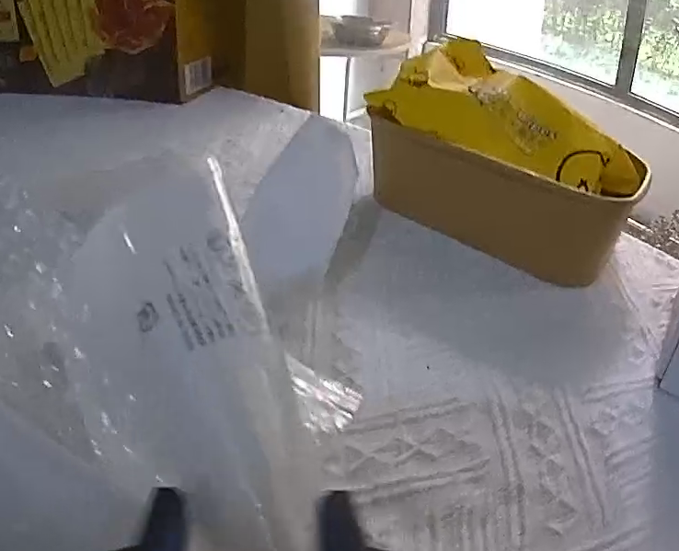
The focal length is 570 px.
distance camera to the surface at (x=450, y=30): 2108 mm
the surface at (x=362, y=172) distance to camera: 380 mm
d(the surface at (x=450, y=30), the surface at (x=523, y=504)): 2246 mm
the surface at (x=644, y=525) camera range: 166 mm
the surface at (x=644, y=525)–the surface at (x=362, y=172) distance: 280 mm
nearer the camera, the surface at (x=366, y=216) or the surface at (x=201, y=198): the surface at (x=201, y=198)
